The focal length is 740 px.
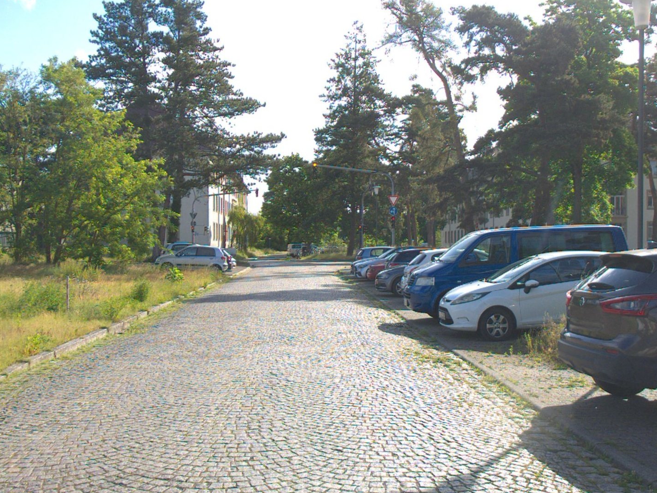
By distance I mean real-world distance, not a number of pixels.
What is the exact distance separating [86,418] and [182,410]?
913 mm

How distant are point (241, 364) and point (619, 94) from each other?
4598cm

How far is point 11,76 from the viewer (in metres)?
37.5

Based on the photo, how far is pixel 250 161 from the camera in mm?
57027

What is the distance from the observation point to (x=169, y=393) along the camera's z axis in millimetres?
7853

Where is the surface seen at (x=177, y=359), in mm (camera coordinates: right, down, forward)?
(-2127, 1510, 10381)

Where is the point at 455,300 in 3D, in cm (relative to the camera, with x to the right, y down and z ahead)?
(229, 92, 1345)

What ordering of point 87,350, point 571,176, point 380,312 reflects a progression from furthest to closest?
point 571,176
point 380,312
point 87,350

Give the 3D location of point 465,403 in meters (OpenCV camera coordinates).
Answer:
(1.39, 1.52, 7.58)

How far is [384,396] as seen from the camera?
7.58 meters

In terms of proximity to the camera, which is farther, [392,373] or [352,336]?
[352,336]

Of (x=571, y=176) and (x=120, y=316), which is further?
(x=571, y=176)

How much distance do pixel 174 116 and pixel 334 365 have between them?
49.0m

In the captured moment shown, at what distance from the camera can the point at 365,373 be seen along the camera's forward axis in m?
9.05

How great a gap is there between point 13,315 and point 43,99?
25419mm

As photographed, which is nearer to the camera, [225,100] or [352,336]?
[352,336]

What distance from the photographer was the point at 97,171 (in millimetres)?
34841

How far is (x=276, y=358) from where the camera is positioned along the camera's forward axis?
33.6ft

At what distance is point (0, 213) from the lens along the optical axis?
3361 cm

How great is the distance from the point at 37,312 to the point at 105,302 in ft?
8.09

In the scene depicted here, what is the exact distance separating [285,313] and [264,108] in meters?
45.1

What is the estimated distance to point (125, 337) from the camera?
13.5 m

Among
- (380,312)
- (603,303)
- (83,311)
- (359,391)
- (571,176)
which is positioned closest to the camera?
(603,303)
